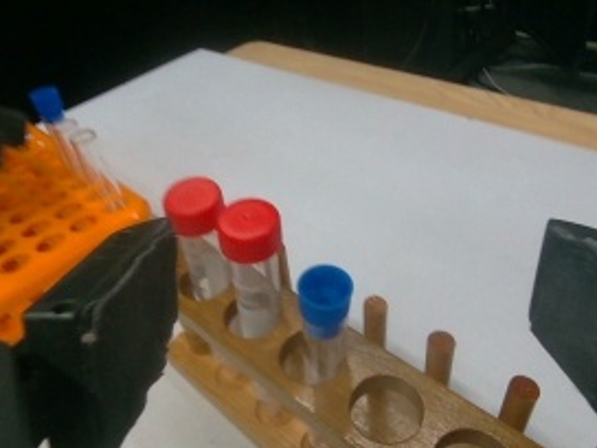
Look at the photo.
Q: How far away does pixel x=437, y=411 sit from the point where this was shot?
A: 5.6 in.
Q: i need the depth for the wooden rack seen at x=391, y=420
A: 6.1 in.
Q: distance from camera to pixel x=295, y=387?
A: 6.1 in.
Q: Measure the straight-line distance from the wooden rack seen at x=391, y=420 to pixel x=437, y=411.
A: 0.7 in.
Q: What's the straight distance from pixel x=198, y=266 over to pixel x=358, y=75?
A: 18.1 in.
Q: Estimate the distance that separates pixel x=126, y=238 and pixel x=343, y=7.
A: 65.9 in.
